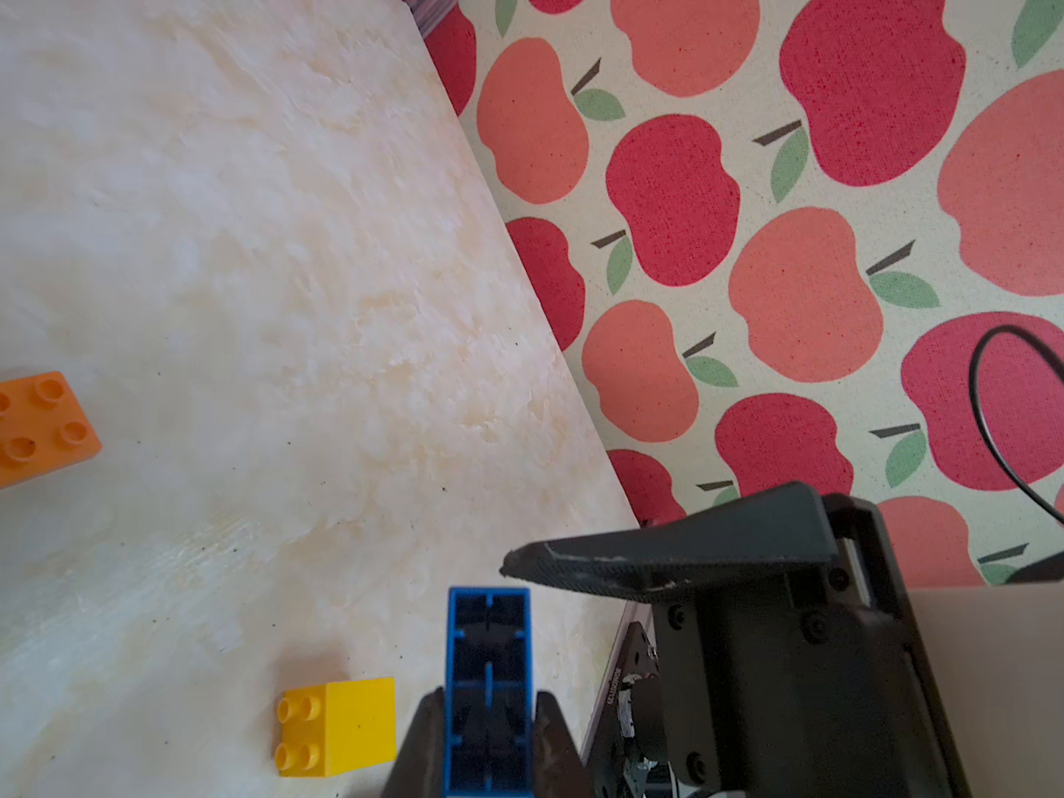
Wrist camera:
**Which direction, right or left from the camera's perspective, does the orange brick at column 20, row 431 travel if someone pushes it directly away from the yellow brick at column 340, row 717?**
left

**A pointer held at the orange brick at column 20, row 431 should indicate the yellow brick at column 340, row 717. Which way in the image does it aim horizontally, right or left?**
right

